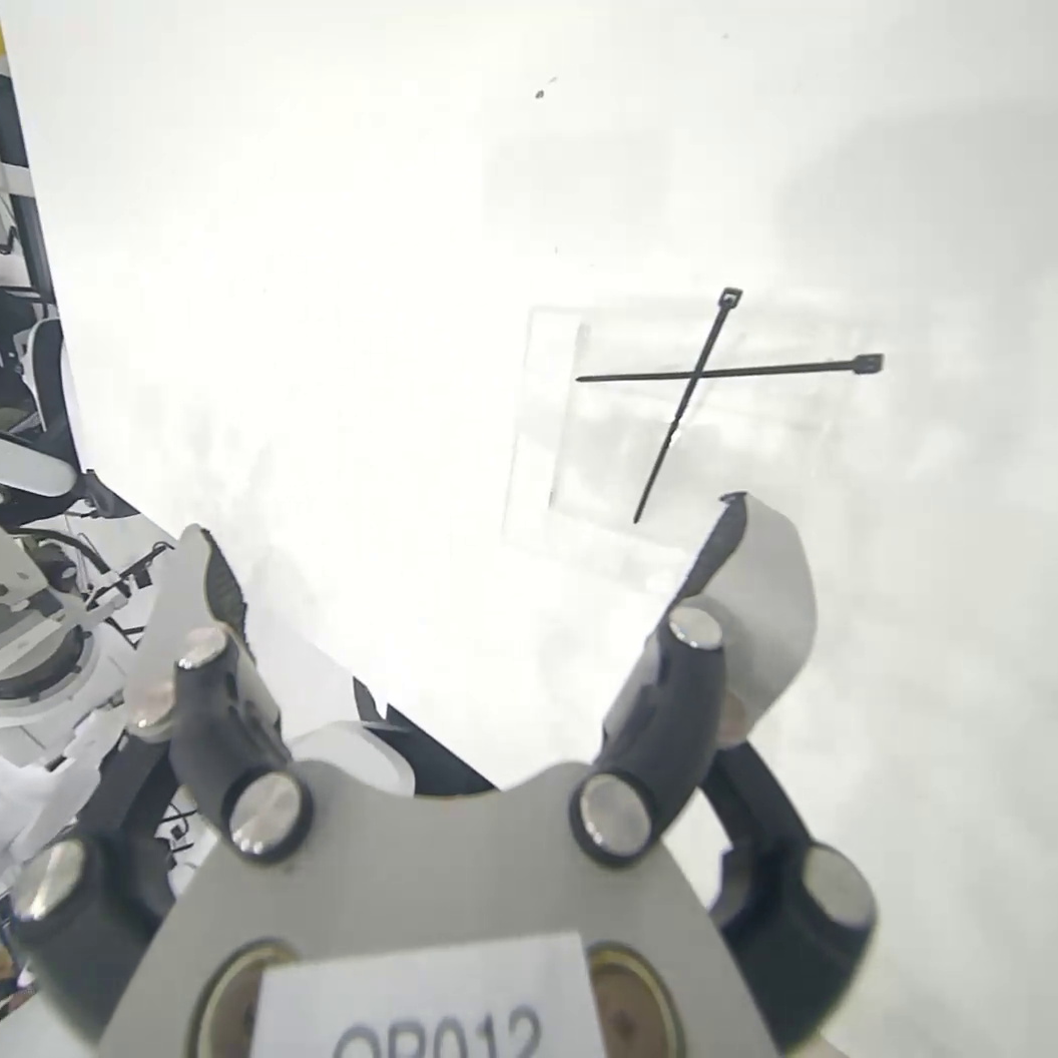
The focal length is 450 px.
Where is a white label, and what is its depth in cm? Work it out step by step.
Location: (518, 997)
Edge pixels: (259, 995), (592, 995)
Size in pixels = 592 − 259 = 333 px
True size ≈ 3.2 cm
Distance = focal length × true size / size in pixels = 450 × 3.2 / 333 = 4.3 cm
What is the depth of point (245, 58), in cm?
23.6
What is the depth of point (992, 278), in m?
0.12
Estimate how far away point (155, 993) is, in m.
0.04
